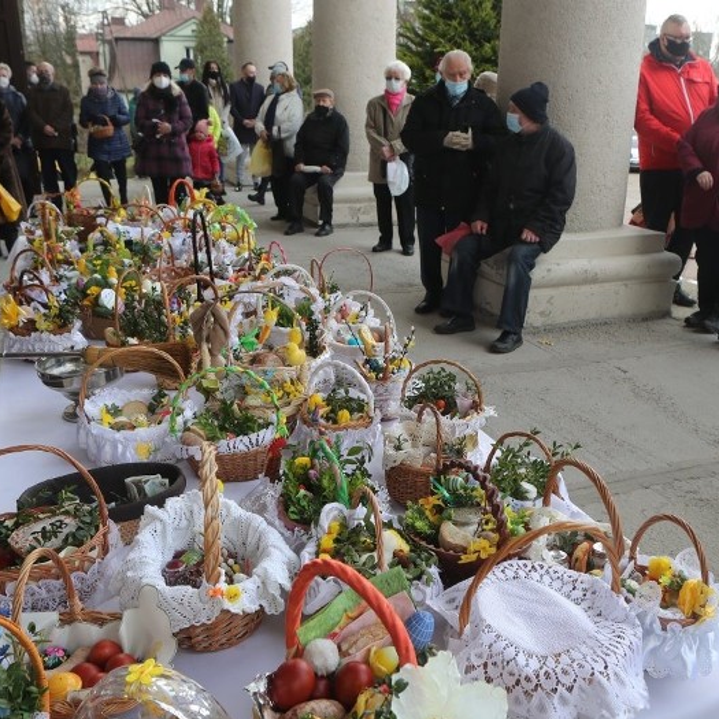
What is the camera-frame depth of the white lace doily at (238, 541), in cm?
160.9
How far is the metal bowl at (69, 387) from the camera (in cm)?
272.5
